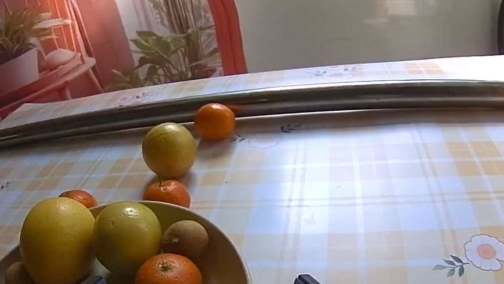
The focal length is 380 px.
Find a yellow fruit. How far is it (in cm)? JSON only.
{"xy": [168, 145], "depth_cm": 30.7}
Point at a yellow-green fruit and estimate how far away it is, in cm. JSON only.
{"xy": [59, 227], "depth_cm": 22.6}
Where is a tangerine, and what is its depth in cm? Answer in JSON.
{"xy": [174, 271], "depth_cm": 19.8}
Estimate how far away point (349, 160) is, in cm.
28.8
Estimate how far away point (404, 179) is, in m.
0.253
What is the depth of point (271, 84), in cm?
44.7
